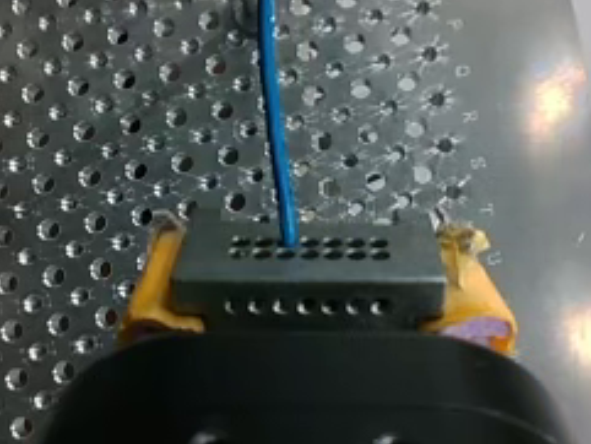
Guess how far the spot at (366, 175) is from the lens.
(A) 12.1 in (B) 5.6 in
(A)

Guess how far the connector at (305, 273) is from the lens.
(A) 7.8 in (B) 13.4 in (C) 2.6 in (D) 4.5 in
(D)

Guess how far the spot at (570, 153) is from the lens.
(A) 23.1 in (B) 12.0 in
(B)

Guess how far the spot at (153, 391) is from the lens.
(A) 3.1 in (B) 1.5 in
(A)

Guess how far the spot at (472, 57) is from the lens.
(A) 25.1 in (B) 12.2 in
(B)

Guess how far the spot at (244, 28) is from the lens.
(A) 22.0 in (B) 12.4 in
(B)

